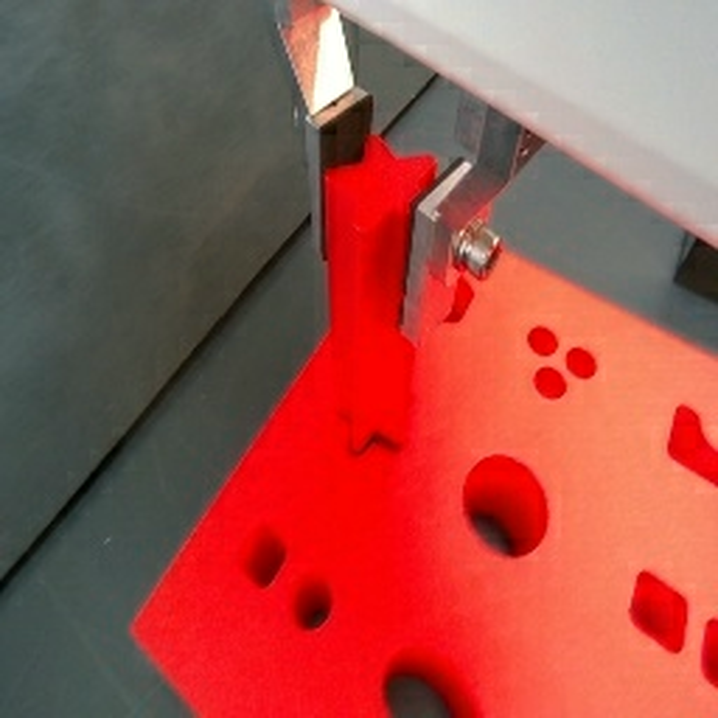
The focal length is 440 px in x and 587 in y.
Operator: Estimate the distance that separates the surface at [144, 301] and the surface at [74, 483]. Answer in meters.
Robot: Around 0.088 m.
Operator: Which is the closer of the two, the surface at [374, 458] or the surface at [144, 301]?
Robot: The surface at [374, 458] is nearer the lens.
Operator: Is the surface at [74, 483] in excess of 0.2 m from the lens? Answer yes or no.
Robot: Yes
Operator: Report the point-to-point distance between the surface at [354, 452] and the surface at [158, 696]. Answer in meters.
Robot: Just about 0.127 m.
